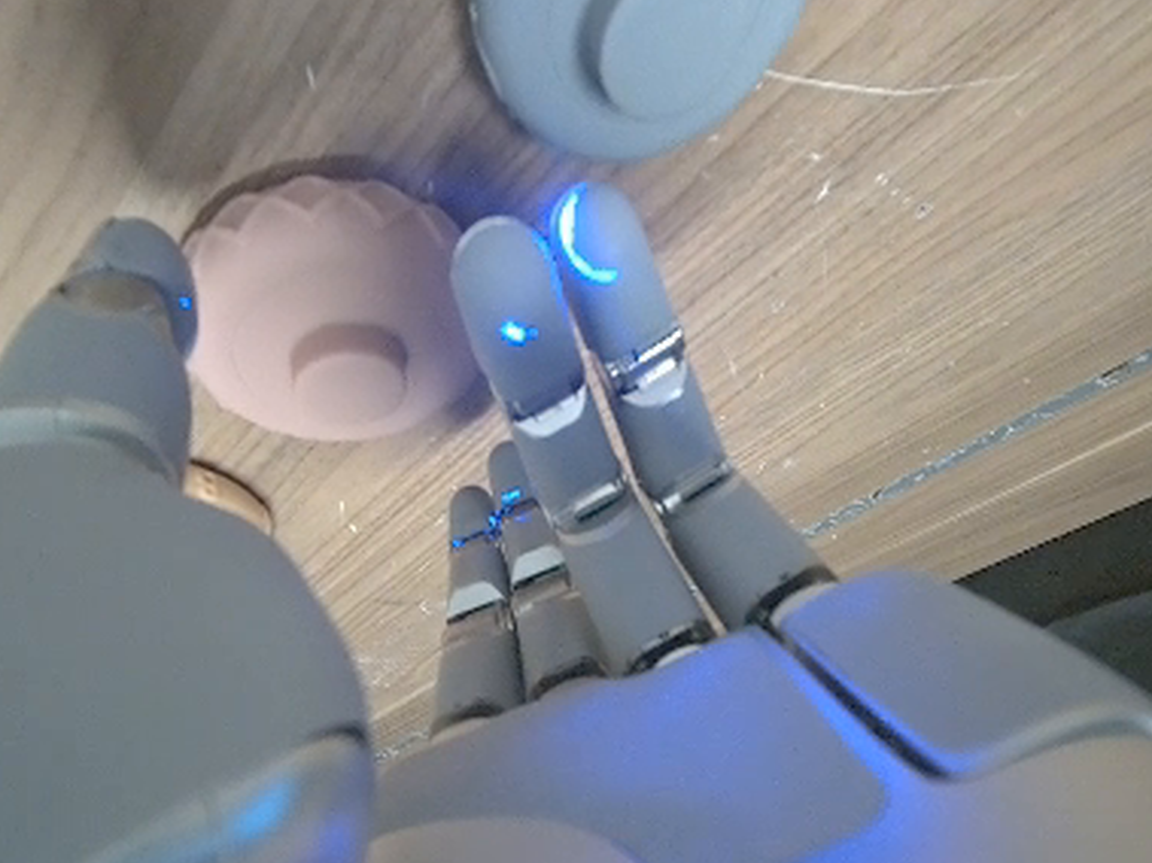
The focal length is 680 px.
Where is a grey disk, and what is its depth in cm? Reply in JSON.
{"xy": [636, 37], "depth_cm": 10.9}
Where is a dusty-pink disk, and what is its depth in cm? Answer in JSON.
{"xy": [320, 308], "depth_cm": 14.9}
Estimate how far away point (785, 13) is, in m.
0.12
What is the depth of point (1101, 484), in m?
0.44
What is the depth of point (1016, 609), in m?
0.54
